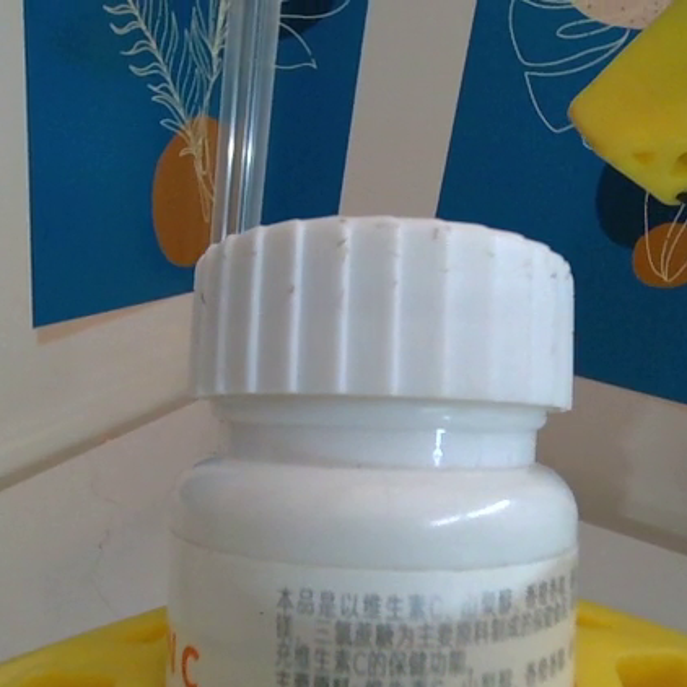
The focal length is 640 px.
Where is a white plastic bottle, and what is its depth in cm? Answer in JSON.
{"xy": [371, 614], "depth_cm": 4.9}
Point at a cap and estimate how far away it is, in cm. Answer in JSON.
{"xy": [375, 308], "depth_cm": 5.2}
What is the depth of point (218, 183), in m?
0.728
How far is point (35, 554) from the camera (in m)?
0.463
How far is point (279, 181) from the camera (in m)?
0.735
